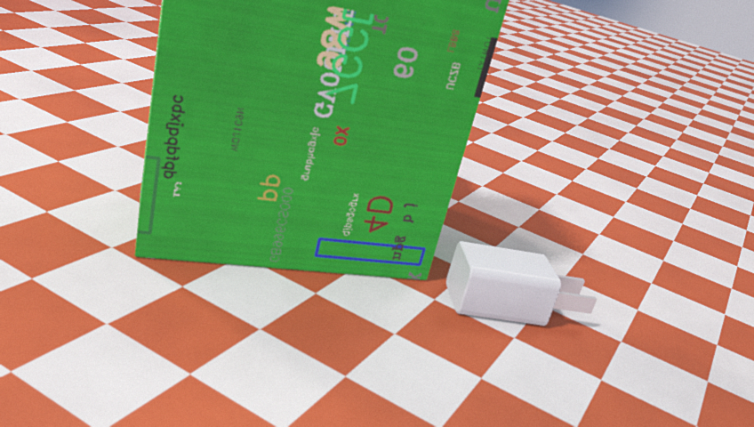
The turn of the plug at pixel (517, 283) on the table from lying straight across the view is 6°.
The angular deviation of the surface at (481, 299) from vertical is 0°.
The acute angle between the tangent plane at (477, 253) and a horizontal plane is 0°.
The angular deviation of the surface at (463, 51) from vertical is 0°.
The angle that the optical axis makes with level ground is 24°.
